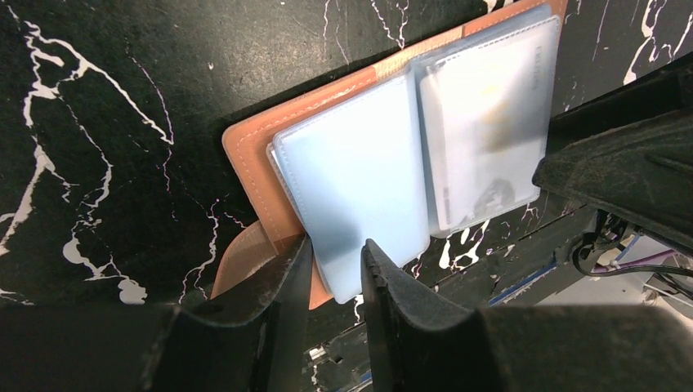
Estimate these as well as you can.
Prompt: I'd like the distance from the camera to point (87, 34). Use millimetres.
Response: Around 86 millimetres.

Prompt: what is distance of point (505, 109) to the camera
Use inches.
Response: Around 6.0 inches.

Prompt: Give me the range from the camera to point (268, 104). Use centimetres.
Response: It's about 11.8 centimetres away.

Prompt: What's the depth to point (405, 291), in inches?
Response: It's about 3.4 inches away.

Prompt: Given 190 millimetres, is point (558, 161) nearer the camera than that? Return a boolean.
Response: true

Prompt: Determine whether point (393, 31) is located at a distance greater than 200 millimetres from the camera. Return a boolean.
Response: false

